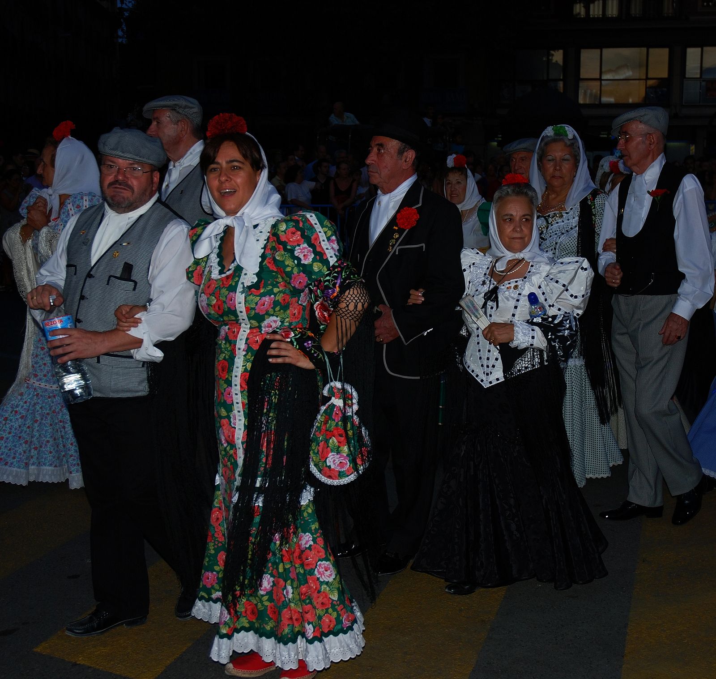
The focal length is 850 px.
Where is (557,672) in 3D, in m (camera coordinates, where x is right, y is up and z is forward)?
(0.81, -1.35, 3.44)

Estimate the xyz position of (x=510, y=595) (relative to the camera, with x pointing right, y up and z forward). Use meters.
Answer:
(0.75, -1.26, 4.18)

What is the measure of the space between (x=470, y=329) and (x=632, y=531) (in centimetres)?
167

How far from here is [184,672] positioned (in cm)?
351

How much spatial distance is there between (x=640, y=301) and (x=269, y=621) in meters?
2.87

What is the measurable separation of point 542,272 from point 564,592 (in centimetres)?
157

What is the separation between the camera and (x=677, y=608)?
4.00m

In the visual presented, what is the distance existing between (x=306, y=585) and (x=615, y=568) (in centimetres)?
196

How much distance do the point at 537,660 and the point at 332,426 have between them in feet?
4.37

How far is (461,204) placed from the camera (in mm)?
6781

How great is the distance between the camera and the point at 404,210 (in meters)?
4.34

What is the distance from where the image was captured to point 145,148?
3744 millimetres

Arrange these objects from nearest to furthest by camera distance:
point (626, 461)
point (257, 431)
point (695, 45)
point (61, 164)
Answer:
point (257, 431)
point (61, 164)
point (626, 461)
point (695, 45)

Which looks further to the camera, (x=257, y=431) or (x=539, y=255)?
(x=539, y=255)

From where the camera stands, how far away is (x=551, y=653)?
359cm

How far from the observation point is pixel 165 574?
14.9ft

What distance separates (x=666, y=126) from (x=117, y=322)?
349 cm

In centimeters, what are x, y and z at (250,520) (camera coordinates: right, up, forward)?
(-41, -70, 327)

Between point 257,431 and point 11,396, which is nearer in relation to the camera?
point 257,431

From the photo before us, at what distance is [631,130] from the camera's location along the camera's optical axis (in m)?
4.90

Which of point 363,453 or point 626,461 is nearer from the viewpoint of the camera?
point 363,453

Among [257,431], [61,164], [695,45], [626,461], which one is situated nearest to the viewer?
[257,431]

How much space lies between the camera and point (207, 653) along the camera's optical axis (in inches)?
145
